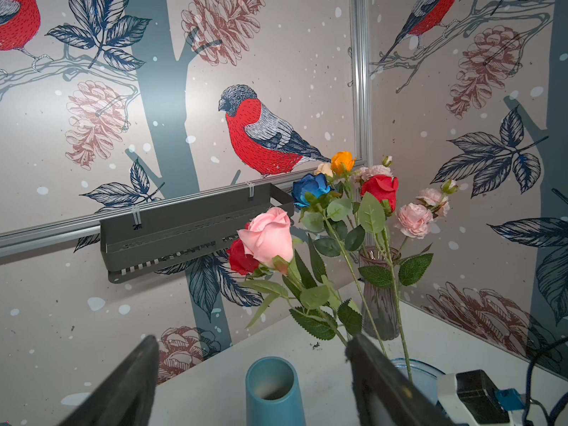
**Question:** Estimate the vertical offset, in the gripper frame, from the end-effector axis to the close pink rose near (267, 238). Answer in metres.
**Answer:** It's 0.039 metres down in the gripper's frame.

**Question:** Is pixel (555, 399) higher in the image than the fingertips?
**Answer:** No.

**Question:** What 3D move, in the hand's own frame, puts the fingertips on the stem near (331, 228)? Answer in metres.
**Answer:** Shift 0.124 metres right, 0.104 metres down and 0.253 metres forward.

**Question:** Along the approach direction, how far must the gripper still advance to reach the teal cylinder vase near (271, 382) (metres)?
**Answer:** Roughly 0.151 metres.

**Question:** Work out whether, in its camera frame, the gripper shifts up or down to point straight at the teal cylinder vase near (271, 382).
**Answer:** Needs to go down.

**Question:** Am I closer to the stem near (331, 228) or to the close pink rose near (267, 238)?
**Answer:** Pretty sure it's the close pink rose.

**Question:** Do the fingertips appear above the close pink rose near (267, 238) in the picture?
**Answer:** No.

